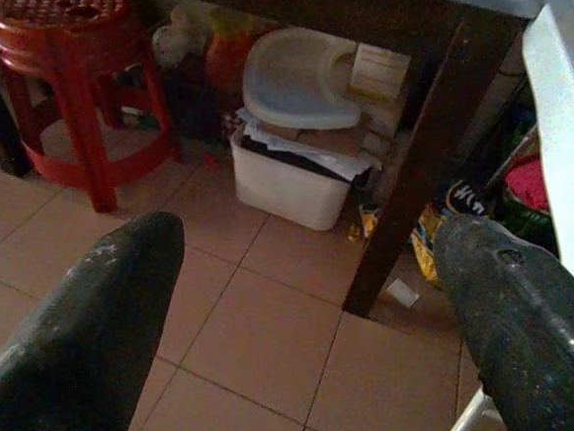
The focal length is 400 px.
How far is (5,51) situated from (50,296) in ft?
3.218

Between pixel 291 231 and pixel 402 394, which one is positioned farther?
pixel 291 231

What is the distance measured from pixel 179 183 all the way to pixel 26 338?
45.08 inches

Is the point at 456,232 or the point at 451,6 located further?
the point at 451,6

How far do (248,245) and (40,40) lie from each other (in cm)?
62.5

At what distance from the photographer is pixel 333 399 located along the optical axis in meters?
0.811

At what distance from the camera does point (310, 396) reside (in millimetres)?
810

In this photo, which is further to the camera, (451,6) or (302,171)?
(302,171)

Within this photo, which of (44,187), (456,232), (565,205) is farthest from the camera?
(44,187)

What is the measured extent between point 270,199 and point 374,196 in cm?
28.2

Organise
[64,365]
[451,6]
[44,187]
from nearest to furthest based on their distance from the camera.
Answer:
[64,365] → [451,6] → [44,187]

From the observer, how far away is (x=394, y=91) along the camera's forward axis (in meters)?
1.026

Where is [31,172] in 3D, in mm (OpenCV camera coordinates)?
(-728, -122, 1139)

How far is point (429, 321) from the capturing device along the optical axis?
933mm

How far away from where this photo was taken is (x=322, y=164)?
917mm

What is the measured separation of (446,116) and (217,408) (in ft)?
2.176

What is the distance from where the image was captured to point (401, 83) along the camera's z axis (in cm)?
100.8

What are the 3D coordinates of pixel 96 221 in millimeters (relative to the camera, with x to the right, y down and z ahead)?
(-495, 17, 1045)

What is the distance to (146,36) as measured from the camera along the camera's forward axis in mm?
936

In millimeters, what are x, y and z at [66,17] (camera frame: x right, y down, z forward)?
(-450, -405, 814)

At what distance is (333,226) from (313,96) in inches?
13.62

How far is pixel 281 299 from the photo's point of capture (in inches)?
37.02

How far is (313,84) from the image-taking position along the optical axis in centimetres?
103.9
